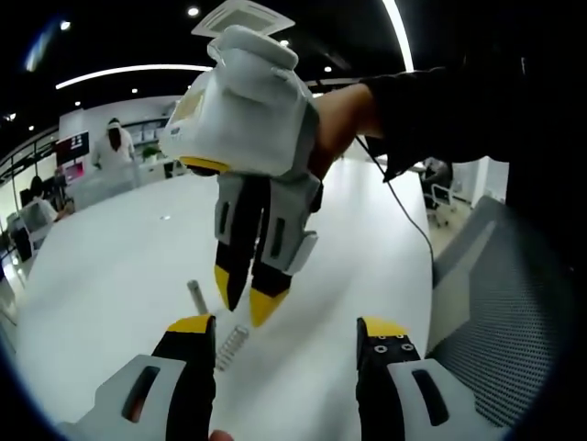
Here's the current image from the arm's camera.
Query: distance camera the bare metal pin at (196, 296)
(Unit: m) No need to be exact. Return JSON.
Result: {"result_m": 0.16}
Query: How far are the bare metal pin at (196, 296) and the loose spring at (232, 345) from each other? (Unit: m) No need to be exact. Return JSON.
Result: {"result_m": 0.06}
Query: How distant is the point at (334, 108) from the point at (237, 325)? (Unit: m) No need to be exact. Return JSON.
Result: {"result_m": 0.22}
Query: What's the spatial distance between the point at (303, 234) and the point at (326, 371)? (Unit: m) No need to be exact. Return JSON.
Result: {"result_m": 0.13}
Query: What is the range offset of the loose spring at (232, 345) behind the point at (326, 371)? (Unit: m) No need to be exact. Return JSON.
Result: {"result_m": 0.02}
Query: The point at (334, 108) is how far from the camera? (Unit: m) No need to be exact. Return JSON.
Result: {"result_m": 0.12}
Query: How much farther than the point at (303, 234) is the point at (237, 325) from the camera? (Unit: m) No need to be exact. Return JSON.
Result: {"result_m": 0.06}
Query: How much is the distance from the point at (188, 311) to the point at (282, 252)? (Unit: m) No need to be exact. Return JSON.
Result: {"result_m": 0.16}
